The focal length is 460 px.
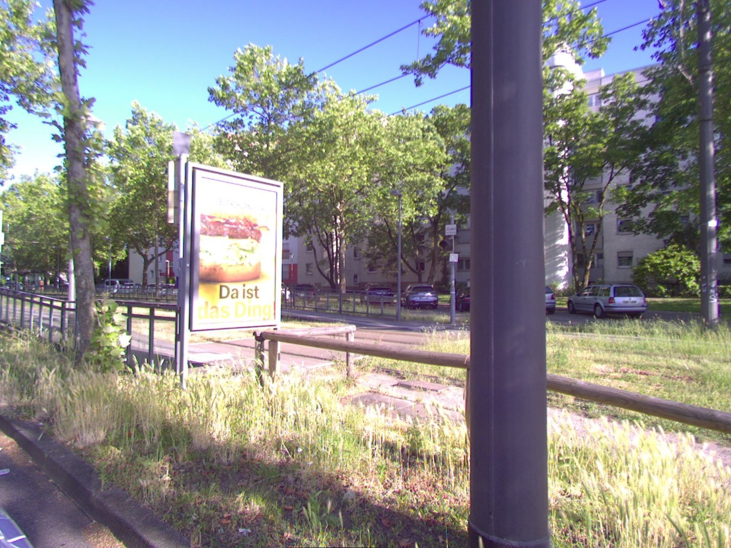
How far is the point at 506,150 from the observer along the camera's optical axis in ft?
6.51

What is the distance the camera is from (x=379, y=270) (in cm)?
4642

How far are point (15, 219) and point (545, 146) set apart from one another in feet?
186

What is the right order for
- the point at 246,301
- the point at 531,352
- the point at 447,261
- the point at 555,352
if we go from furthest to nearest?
the point at 447,261
the point at 555,352
the point at 531,352
the point at 246,301

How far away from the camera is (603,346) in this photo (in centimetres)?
981

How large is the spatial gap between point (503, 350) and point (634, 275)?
103ft

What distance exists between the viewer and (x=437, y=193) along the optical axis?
1383 inches

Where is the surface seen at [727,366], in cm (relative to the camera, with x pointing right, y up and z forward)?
(502, -125, 664)

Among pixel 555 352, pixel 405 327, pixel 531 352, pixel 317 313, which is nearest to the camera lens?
pixel 531 352

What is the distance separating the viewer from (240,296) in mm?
5703

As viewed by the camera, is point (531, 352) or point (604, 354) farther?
point (604, 354)

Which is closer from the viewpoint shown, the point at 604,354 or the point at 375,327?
the point at 604,354

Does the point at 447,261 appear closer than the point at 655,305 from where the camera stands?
No

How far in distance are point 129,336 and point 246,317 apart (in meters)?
1.41

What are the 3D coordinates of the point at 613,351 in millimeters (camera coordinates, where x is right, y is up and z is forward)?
(4854, -1486, 9237)

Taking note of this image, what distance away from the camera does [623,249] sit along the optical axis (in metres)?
39.1

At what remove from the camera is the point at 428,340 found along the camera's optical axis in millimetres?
11426

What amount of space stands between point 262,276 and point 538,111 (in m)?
4.63

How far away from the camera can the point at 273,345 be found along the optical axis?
10.2 meters

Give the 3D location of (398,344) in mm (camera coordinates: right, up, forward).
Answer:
(752, -1593, 10724)

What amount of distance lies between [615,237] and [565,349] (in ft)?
113

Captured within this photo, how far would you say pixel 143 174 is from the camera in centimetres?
2712

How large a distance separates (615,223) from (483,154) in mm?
42788
